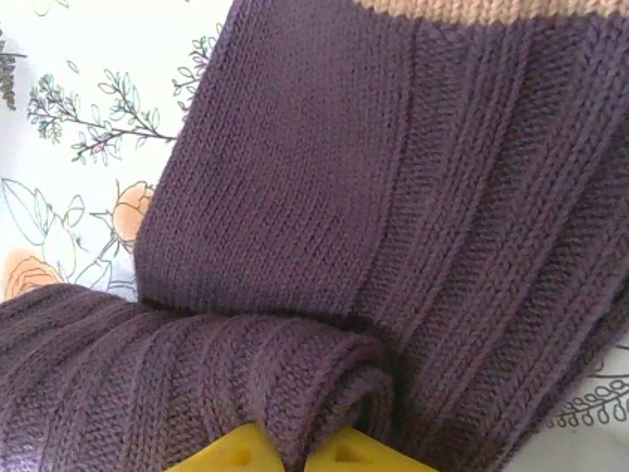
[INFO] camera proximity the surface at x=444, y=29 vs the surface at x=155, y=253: The surface at x=444, y=29
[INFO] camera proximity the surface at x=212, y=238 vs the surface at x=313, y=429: The surface at x=313, y=429
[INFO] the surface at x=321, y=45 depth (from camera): 0.089 m
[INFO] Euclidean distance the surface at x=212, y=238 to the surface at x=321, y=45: 0.041 m
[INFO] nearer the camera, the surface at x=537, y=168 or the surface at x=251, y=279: The surface at x=537, y=168
